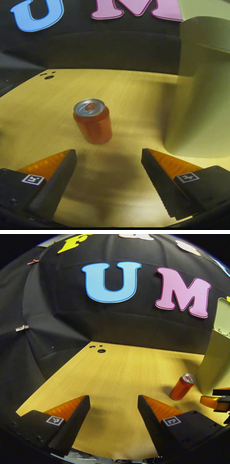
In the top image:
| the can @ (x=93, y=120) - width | 2.5 inches. |
